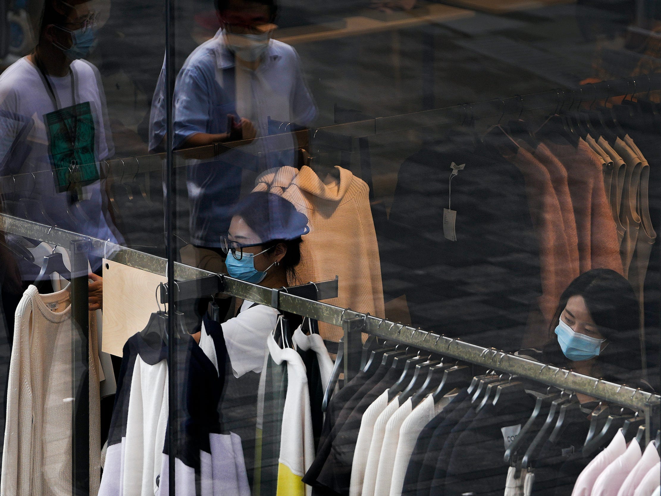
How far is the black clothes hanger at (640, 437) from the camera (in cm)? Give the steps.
Endpoints: (641, 425), (641, 450)
Real span ≈ 7.5 cm
Span in the image = 450 - 425 = 25 px
Focal length ≈ 5760 px
Depth = focal length · real span / span in the image = 5760 · 7.5 / 25 = 1728.0 cm
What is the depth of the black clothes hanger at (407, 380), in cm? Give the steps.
Endpoints: (423, 355), (388, 402)
Real span ≈ 17.9 cm
Span in the image = √((423 - 388)² + (402 - 355)²) = 59 px
Depth = focal length · real span / span in the image = 5760 · 17.9 / 59 = 1747.5 cm
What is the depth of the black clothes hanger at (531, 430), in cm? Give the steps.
Endpoints: (549, 393), (509, 464)
Real span ≈ 24.4 cm
Span in the image = √((549 - 509)² + (464 - 393)²) = 81 px
Depth = focal length · real span / span in the image = 5760 · 24.4 / 81 = 1735.1 cm
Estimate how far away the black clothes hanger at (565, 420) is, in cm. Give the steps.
Endpoints: (548, 439), (585, 415)
Real span ≈ 13.4 cm
Span in the image = √((585 - 548)² + (439 - 415)²) = 44 px
Depth = focal length · real span / span in the image = 5760 · 13.4 / 44 = 1754.2 cm
